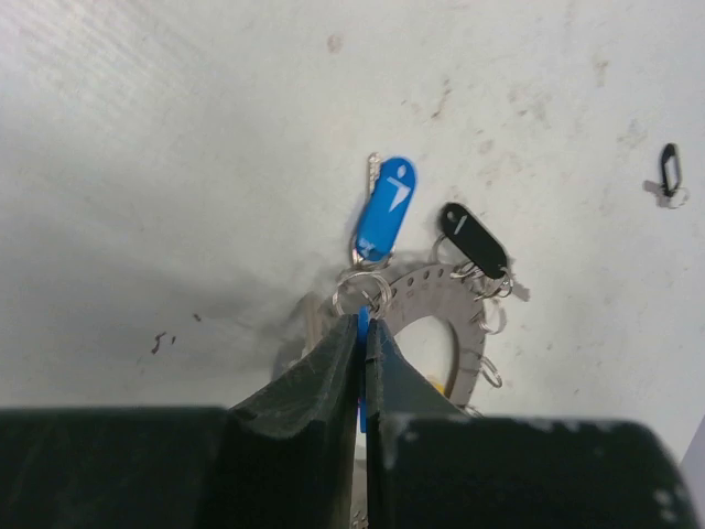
Question: Moving sideways at a steady speed, the black tag located at <466, 231> would exit the picture quickest by heading which way, right or left?
Answer: right

Question: To tow the black tag located at <466, 231> toward the nearer side edge of the picture, do you pull it right?
Answer: yes

